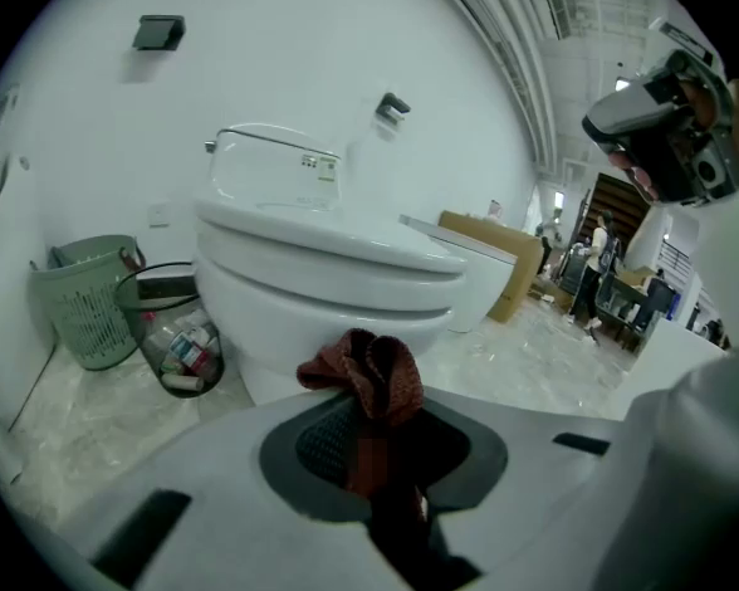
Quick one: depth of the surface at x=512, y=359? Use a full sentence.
Seen from the camera, the surface at x=512, y=359 lies at a depth of 82.2cm.
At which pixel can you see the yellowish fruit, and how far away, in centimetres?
I can't see the yellowish fruit here.
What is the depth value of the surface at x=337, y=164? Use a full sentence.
The surface at x=337, y=164 sits 52.4cm from the camera.
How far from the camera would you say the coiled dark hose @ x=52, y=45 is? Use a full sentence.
I don't see any coiled dark hose in this image.
